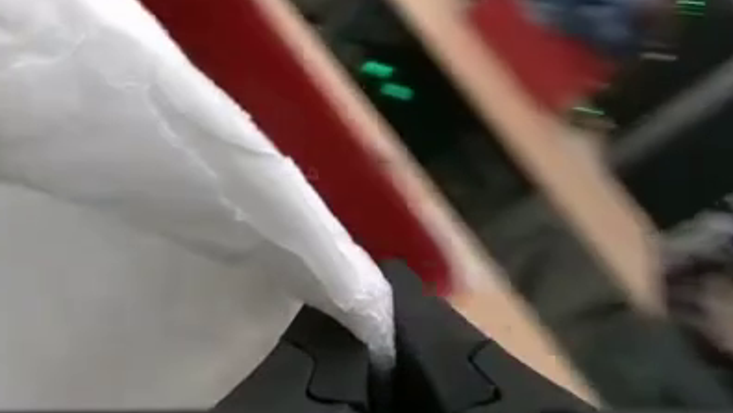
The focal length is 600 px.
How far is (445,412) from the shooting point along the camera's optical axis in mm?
63

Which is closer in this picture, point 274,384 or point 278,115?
point 274,384

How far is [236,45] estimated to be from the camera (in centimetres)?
68.5

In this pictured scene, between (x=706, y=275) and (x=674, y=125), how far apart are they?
721 mm

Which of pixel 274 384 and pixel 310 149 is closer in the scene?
pixel 274 384

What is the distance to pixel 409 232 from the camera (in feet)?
2.201

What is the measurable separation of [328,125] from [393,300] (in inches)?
23.28

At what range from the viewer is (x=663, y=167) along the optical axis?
2.915 metres

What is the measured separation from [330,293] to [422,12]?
6.516 ft

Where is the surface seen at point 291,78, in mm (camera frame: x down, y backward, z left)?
(-144, -671, 86)

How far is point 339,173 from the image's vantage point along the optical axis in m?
0.674

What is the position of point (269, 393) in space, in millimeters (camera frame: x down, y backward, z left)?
(19, -61, 10)

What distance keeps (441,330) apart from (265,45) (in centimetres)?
64.0

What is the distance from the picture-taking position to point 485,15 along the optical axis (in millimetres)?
2275

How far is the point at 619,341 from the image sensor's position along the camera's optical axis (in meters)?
2.845

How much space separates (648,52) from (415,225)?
254.9 centimetres

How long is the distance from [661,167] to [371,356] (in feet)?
10.345

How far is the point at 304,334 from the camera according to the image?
0.247 feet

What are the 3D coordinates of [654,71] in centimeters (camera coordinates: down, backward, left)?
(-61.2, -281.9, -128.7)

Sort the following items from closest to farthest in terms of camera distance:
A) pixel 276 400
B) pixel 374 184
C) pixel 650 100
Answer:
1. pixel 276 400
2. pixel 374 184
3. pixel 650 100

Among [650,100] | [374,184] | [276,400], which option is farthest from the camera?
[650,100]

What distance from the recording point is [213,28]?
690 millimetres

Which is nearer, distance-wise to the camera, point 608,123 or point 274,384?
point 274,384
